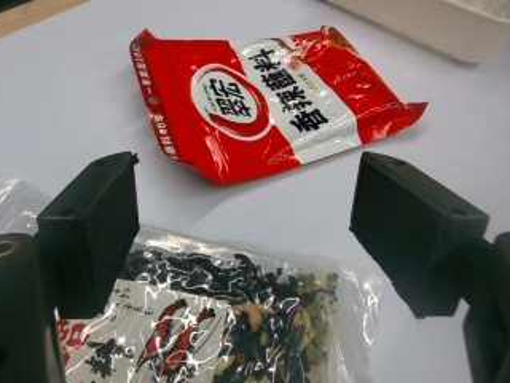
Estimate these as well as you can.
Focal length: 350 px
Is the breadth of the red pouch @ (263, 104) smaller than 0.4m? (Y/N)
Y.

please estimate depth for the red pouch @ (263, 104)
29.4cm.

